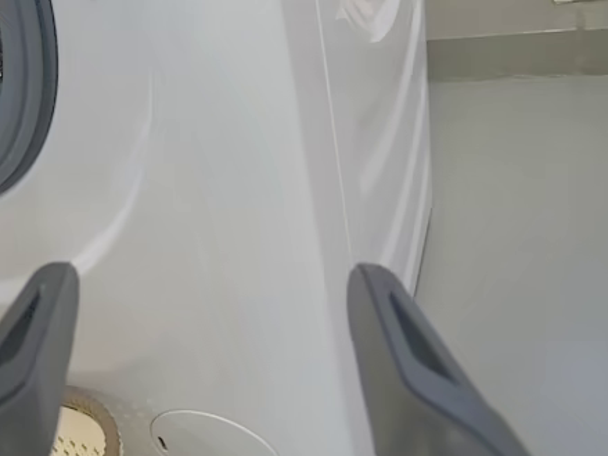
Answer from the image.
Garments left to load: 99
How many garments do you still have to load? 99 garments
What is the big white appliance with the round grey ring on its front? Washer
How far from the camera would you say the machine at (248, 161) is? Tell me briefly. Estimated at 0.341 meters.
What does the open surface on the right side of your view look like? It is a plain, smooth, pale grey surface.
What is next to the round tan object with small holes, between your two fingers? A thin curved outline on a white panel is next to it.
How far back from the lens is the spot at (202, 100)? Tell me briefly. That's 0.325 meters.
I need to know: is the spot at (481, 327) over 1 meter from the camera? No
